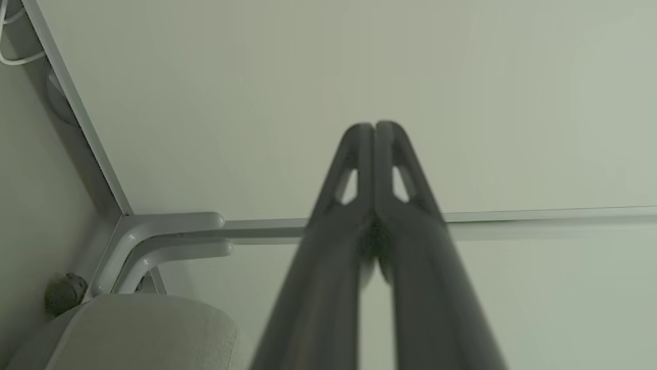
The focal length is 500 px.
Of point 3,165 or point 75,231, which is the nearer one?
point 3,165

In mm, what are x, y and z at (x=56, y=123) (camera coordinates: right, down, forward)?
(-432, -101, 836)

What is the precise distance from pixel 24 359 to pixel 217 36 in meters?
0.531

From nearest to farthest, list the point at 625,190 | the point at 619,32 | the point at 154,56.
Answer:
the point at 619,32 → the point at 154,56 → the point at 625,190

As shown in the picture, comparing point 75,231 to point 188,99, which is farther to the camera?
point 75,231

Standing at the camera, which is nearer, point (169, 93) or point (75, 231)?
point (169, 93)

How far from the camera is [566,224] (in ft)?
2.873

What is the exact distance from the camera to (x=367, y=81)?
0.713 metres

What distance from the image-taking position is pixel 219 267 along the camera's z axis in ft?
3.326

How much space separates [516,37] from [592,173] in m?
0.301

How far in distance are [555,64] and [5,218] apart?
80.2 cm

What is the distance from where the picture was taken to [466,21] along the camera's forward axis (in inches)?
25.07

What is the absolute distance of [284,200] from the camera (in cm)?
88.8

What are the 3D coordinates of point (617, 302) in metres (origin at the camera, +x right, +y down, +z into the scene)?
(0.598, 0.245, 1.009)

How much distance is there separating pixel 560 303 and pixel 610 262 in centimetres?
14.5

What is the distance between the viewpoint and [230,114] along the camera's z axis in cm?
77.3

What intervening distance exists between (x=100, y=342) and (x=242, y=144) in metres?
0.331

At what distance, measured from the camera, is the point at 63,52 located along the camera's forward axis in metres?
0.722

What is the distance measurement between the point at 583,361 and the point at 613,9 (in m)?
0.870

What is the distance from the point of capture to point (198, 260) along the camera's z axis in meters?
1.005

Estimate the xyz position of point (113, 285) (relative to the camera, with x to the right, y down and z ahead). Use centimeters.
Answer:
(-36.8, 17.0, 94.4)

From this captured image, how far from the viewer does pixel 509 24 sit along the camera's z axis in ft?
2.082

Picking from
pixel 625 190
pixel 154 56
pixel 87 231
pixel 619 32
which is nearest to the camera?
pixel 619 32
